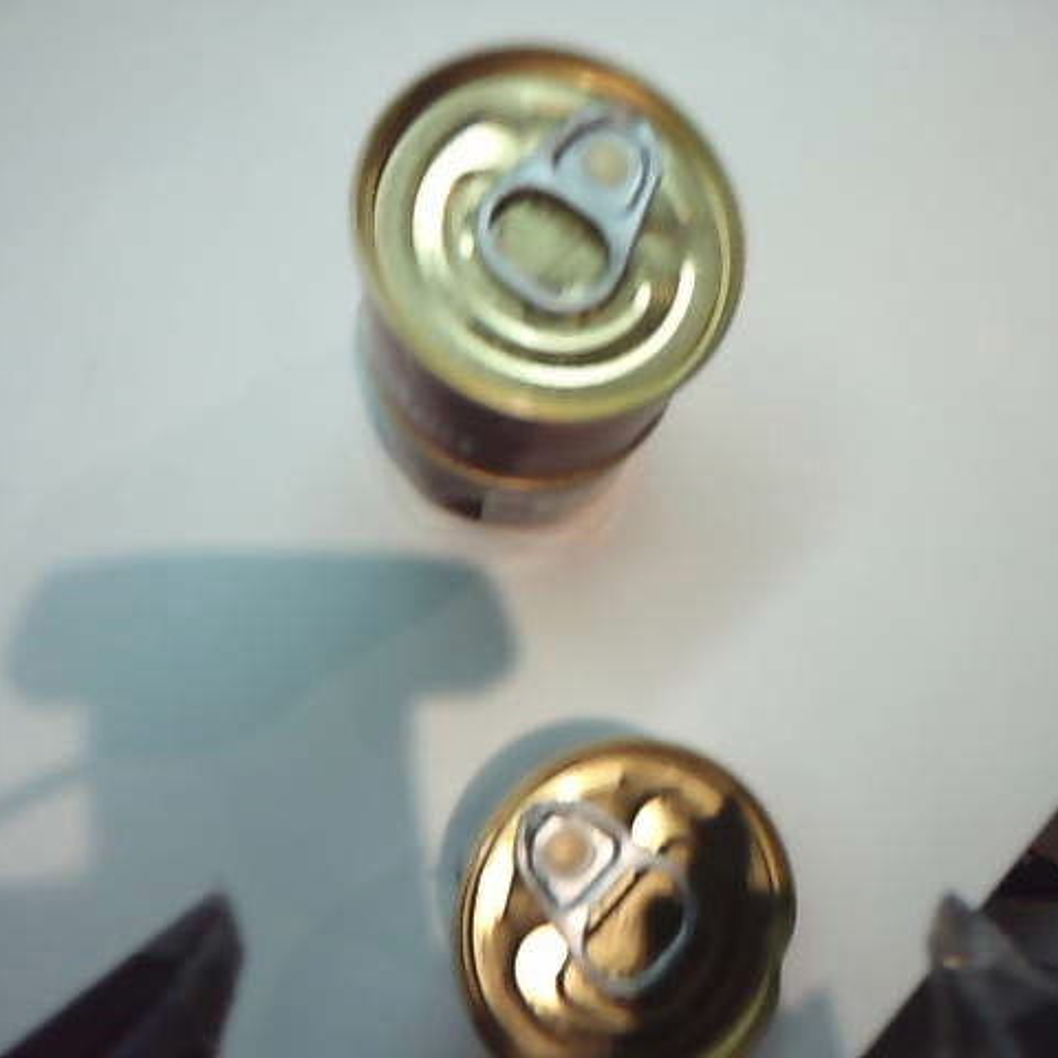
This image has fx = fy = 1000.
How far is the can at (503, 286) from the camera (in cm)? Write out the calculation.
Real size: about 5.1 cm
Endpoints: (364, 298), (742, 266)
Size in the image = sqrt((742 - 364)^2 + (298 - 266)^2) = 379 px
Depth = focal length * real size / size in the image = 1000 * 5.1 / 379 = 13.5 cm
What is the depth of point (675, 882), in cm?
15.4
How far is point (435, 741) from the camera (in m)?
0.186
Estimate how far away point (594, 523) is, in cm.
20.1
